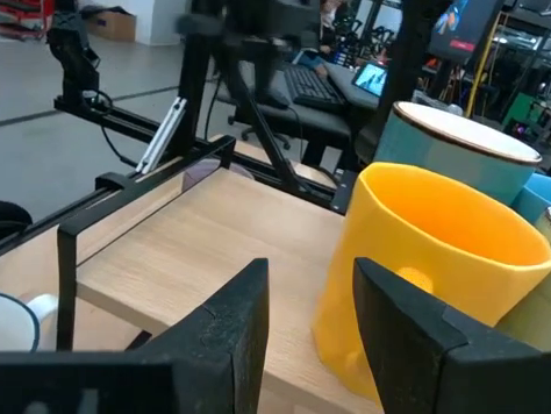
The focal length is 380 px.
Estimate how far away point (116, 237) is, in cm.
23.7
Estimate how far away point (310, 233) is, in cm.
30.9
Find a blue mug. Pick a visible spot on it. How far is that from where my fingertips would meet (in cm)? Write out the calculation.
Where the fingertips would meet: at (315, 270), depth ≈ 10.9 cm
Blue mug: at (436, 141), depth ≈ 20.6 cm
Ahead = object depth - fingertip depth = 20.6 - 10.9 = 9.7 cm
Right of the fingertips ≈ 7.6 cm
Down from the fingertips ≈ -5.4 cm
Straight-line distance = sqrt(ahead^2 + right^2 + down^2) = sqrt(9.7^2 + 7.6^2 + (-5.4)^2) = 13.5 cm
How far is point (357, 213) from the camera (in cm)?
16.6
